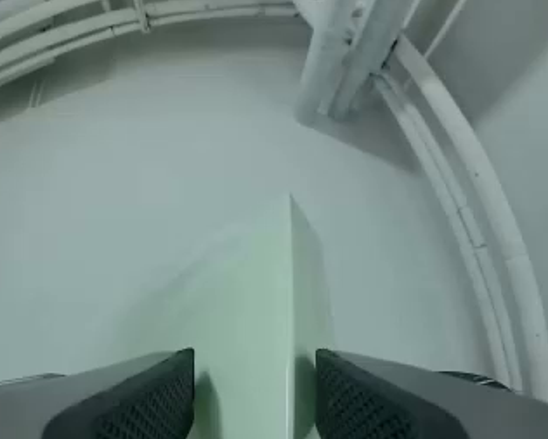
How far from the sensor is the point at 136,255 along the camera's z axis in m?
0.992

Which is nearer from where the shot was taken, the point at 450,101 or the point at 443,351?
the point at 450,101

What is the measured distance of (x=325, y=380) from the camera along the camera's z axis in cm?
8.7

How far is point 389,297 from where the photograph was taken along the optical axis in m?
1.077

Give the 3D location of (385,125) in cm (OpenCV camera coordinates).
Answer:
(63.5, -52.9, 139.5)

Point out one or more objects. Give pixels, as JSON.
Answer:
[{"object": "board", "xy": [257, 379]}]

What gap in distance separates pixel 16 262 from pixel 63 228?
12.10 inches

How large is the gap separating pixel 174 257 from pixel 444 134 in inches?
46.68

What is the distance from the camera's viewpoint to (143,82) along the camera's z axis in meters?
1.302

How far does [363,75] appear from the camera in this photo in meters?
1.073

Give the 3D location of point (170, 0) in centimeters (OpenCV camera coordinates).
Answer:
(-51.9, -116.1, 109.2)

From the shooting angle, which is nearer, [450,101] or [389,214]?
[450,101]

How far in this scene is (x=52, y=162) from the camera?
1078 millimetres

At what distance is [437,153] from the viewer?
0.915m

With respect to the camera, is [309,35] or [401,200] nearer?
[401,200]

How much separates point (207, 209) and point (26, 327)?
38.94 inches

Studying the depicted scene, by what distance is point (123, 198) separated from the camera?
41.97 inches

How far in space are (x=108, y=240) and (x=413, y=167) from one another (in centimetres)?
154.2
